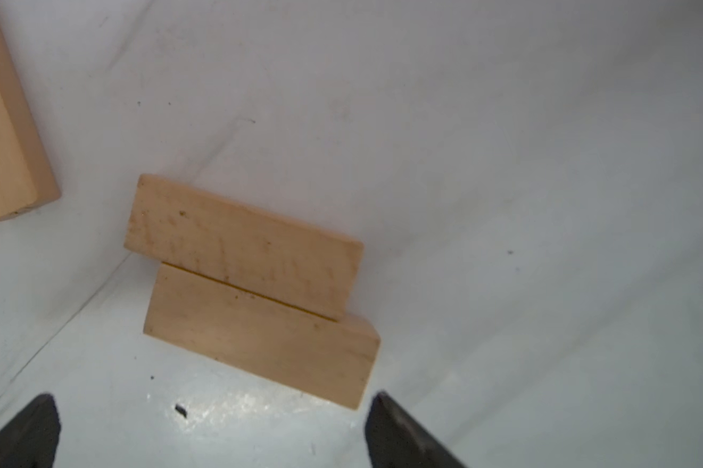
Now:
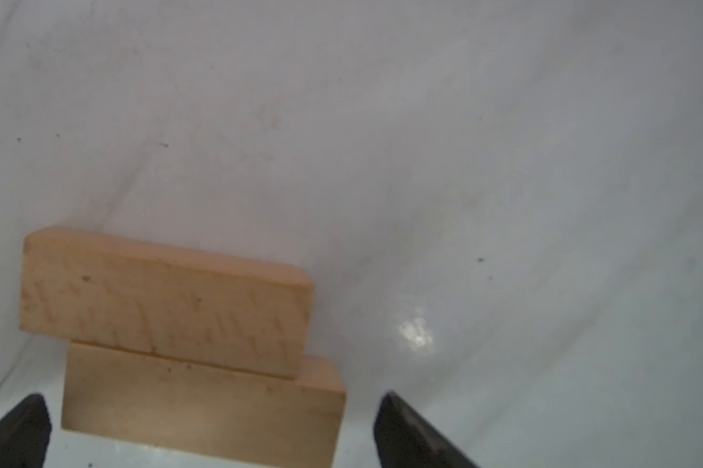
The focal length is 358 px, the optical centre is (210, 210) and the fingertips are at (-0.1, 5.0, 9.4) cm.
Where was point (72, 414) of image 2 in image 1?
[153, 321]
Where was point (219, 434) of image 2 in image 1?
[269, 357]
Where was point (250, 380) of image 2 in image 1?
[301, 316]
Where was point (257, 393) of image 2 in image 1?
[306, 328]
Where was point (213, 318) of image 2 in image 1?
[278, 260]
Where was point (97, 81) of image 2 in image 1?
[206, 64]
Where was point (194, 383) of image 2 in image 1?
[254, 311]
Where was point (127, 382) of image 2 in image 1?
[201, 302]
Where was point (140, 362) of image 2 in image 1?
[214, 288]
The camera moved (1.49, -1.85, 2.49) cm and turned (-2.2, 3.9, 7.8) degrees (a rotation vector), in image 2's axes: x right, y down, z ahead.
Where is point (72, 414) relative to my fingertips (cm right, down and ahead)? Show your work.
Match in image 1: (153, 321)
Lens distortion: small
With the camera's turn undone = (153, 321) rotated by (2.2, -3.9, -7.8) degrees = (143, 316)
Shift in y = 316 - 414 = -98 px
Pixels from centre = 316 - 210 = 106 px
Depth = (focal length * move down - pixels from centre * move ahead) / shift = (358 * (-1.85) - 106 * 2.49) / (-98) = (-662.3 - 263.94) / (-98) = -926.24 / (-98) = 9.5 cm
Right of the camera ~ -3.7 cm
Down from the camera ~ 5.1 cm
From the fingertips = (right, down, depth) - fingertips = (-3.7, 5.1, 9.5) - (-0.1, 5.0, 9.4) = (-3.6, 0.1, 0.1) cm
Would closing now pinch that exact spot? maybe
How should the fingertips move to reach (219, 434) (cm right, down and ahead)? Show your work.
Match in image 1: (269, 357)
Lens distortion: small
With the camera's turn undone = (269, 357) rotated by (2.2, -3.9, -7.8) degrees = (262, 332)
Shift in y = 332 - 434 = -102 px
Pixels from centre = 332 - 210 = 122 px
Depth = (focal length * move down - pixels from centre * move ahead) / shift = (358 * (-1.85) - 122 * 2.49) / (-102) = (-662.3 - 303.78) / (-102) = -966.08 / (-102) = 9.5 cm
Right of the camera ~ 0.2 cm
Down from the camera ~ 5.6 cm
From the fingertips = (right, down, depth) - fingertips = (0.2, 5.6, 9.5) - (-0.1, 5.0, 9.4) = (0.3, 0.6, 0.1) cm
Would closing now pinch that exact spot? yes
